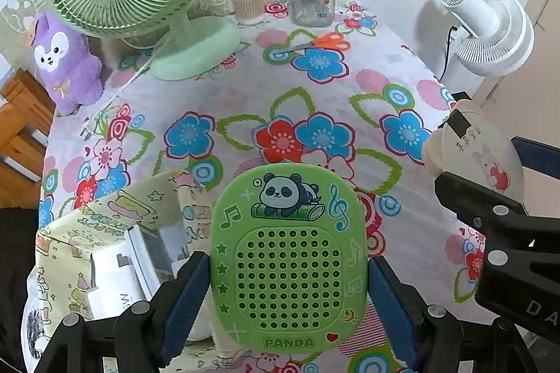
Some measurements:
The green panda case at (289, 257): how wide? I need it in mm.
around 73 millimetres
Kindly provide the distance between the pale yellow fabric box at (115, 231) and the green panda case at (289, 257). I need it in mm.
around 215 millimetres
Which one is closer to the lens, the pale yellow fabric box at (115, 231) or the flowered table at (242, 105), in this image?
the pale yellow fabric box
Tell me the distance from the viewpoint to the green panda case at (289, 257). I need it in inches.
around 4 inches
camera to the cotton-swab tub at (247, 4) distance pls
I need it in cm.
around 38 centimetres
